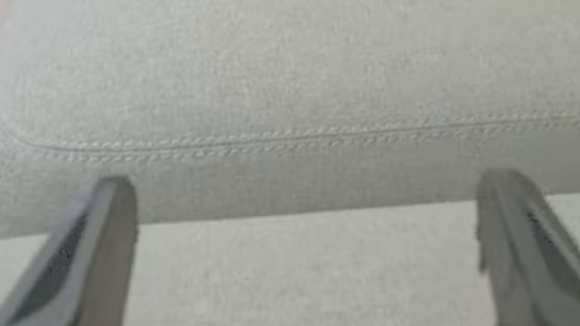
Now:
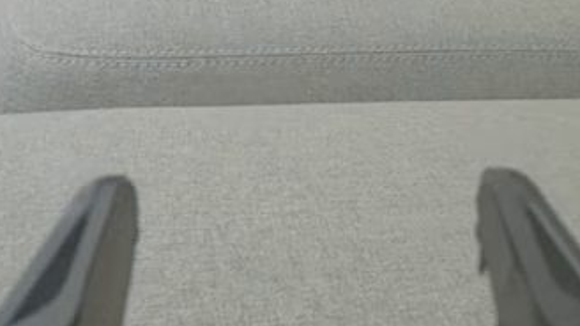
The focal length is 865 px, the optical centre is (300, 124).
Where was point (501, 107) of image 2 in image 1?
out of view
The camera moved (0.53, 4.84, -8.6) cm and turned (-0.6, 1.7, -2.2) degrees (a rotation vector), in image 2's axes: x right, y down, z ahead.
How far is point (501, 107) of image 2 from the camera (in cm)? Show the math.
In image 1: out of view, so can't triangulate
Estimated depth ≈ 44.6 cm
